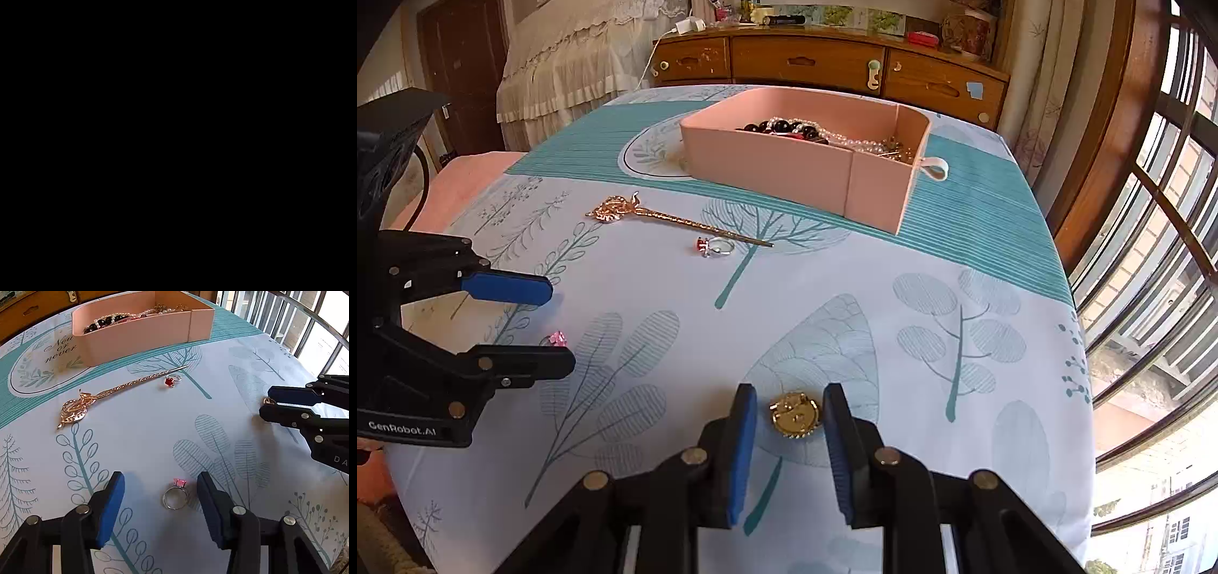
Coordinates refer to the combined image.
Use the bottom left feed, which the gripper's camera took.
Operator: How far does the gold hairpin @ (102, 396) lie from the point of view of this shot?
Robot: 15.8 centimeters.
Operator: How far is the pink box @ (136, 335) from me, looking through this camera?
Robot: 17.9 centimeters.
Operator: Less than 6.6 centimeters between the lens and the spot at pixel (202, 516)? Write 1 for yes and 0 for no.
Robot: 0
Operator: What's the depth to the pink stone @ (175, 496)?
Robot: 12.3 centimeters.
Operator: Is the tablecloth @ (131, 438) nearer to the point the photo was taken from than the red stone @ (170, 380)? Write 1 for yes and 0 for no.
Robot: 1
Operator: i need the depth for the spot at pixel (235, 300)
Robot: 58.1 centimeters.
